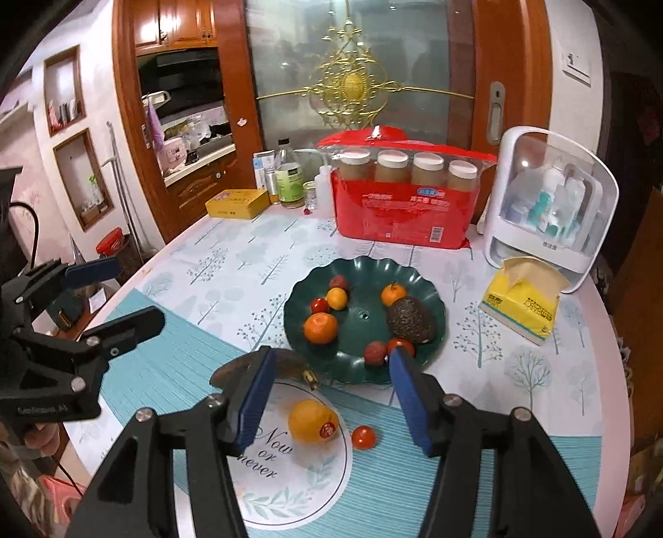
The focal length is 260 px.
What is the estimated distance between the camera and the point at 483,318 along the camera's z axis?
1.189ft

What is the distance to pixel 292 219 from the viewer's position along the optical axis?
0.63m

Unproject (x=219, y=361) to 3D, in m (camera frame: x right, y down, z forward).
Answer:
(-0.170, 0.115, 0.341)

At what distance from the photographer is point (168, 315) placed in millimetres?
412

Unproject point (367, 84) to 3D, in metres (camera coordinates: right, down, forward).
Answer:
(0.086, -0.492, 0.471)

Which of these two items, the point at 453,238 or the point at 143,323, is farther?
the point at 453,238

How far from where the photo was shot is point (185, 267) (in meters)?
0.52

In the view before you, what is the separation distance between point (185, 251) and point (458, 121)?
2.496ft

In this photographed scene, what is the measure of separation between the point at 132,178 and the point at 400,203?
4.730 ft

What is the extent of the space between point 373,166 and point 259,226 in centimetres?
33.6

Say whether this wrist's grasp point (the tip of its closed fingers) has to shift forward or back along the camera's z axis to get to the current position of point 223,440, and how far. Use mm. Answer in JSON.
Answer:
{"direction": "back", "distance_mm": 66}

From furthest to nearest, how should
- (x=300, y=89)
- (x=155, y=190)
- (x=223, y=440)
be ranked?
(x=155, y=190), (x=300, y=89), (x=223, y=440)

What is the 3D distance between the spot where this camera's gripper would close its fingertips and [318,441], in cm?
16.5

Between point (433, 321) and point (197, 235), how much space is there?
625 mm

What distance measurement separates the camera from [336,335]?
1.183 feet

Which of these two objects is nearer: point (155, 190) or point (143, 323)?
point (143, 323)

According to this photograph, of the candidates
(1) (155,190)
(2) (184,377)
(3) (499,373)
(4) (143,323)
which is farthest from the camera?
(1) (155,190)

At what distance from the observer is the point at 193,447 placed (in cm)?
5.4

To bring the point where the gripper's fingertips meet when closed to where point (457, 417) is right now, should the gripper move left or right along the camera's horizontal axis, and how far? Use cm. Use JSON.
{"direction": "right", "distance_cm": 4.0}

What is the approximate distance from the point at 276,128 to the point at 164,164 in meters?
0.99

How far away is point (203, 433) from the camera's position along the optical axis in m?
0.06

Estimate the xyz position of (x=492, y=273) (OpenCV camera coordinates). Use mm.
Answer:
(320, -23, 436)

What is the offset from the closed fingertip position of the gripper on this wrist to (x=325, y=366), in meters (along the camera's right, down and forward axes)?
(-0.010, 0.068, 0.183)

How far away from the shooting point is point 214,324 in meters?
0.40

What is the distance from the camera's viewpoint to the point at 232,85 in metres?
0.55

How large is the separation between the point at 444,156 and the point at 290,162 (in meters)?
0.40

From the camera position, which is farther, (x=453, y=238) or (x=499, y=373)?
(x=453, y=238)
